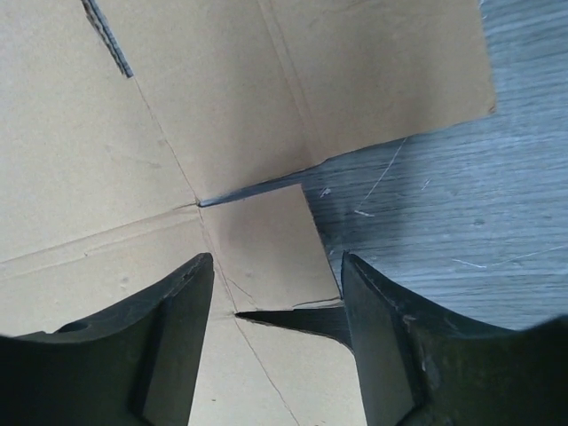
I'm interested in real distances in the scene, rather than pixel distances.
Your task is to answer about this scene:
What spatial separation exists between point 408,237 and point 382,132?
0.04 meters

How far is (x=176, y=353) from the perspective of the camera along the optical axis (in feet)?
0.32

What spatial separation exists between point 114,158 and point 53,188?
0.05 metres

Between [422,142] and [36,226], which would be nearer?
[422,142]

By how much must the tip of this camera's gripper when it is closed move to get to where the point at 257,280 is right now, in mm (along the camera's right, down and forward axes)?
(-9, 14, 26)

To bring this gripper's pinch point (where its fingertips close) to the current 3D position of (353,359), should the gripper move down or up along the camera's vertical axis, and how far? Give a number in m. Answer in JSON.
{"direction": "down", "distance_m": 0.057}

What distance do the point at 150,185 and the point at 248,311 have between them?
0.269 feet

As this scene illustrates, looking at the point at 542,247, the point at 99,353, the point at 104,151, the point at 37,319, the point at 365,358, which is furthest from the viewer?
the point at 37,319

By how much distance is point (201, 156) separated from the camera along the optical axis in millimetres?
152

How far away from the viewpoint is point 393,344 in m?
0.08

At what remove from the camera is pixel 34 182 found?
7.39 inches

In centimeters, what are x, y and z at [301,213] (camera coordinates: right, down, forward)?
(1.0, -0.2, 15.1)

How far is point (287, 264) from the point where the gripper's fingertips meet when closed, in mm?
18

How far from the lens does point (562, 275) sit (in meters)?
0.13

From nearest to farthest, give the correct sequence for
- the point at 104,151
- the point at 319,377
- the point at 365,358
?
the point at 365,358
the point at 104,151
the point at 319,377

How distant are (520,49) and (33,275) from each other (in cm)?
27.9

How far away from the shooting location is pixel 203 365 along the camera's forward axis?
0.716 feet

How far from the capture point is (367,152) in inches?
5.20

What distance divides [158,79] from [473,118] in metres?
0.12

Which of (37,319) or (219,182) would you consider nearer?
(219,182)

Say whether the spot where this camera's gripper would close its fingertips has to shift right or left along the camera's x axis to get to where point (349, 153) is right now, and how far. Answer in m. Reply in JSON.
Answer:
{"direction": "right", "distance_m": 0.029}

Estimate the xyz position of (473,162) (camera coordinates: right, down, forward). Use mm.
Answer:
(69, -19, 124)

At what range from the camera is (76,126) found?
164 mm

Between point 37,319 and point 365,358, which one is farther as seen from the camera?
point 37,319

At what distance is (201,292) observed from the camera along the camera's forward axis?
0.12 m

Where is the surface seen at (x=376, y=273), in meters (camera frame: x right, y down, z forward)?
(0.032, 0.019, 0.114)

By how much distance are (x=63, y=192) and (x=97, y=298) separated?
0.07 meters
